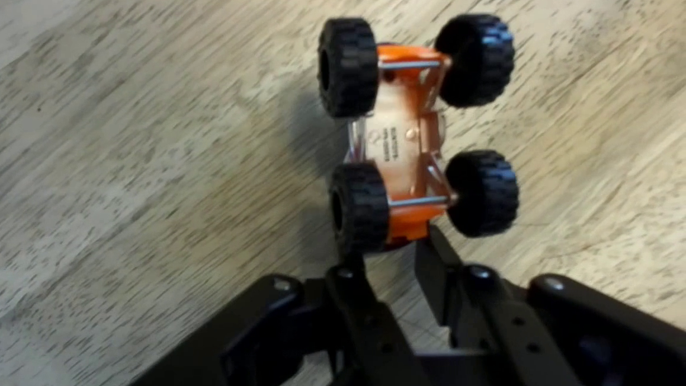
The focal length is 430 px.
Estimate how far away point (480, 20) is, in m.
0.121
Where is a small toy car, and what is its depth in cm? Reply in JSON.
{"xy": [423, 190], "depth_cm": 14.0}
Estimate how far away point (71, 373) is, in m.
0.174
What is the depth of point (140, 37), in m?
0.154
